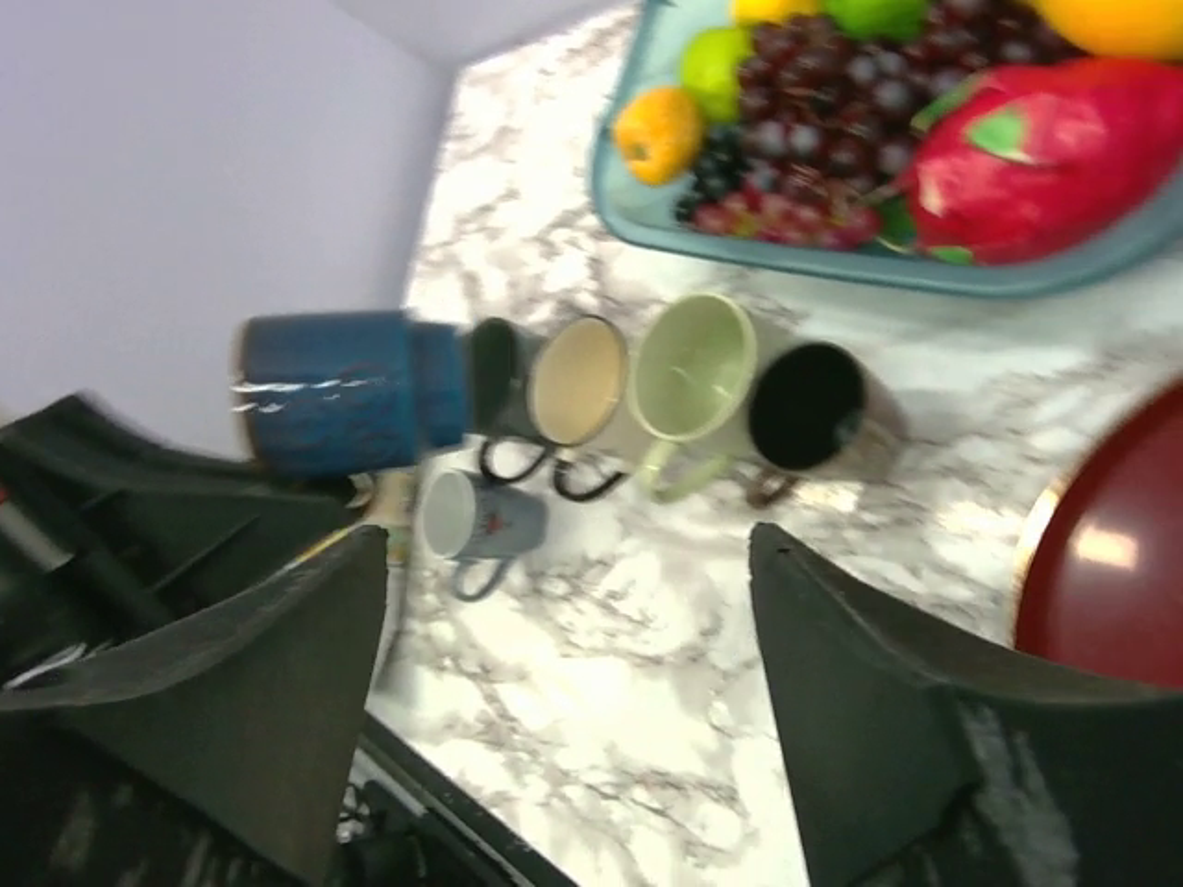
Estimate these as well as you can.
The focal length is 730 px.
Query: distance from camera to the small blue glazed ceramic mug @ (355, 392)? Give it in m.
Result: It's about 0.259 m away.
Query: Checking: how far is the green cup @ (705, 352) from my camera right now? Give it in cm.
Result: The camera is 46.1 cm from the green cup @ (705, 352).
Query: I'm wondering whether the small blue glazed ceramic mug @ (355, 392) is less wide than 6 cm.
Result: no
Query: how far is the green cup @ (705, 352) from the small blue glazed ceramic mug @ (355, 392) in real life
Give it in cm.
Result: Around 25.8 cm, point to point.
